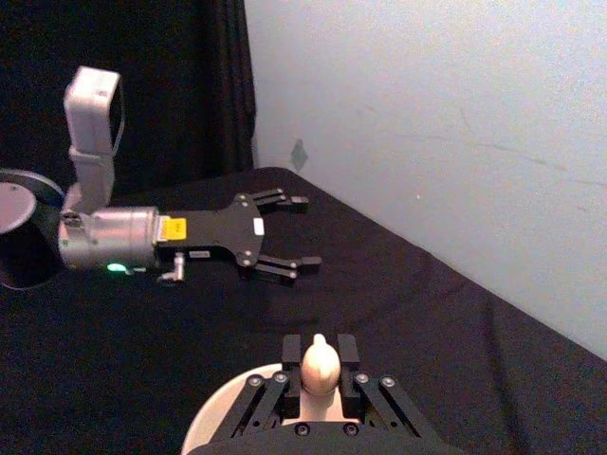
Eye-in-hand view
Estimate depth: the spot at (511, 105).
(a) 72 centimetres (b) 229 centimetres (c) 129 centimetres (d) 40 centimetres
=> d
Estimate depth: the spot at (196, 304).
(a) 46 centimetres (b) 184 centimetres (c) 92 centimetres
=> a
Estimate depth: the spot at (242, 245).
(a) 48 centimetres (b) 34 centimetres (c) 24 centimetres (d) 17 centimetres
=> b
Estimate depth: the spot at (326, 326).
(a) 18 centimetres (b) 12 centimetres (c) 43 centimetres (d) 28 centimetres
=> c
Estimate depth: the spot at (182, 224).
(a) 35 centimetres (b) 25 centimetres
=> a
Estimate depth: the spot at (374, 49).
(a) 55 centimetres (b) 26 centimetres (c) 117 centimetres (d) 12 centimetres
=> a
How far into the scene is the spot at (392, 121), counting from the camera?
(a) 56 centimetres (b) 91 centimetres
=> a
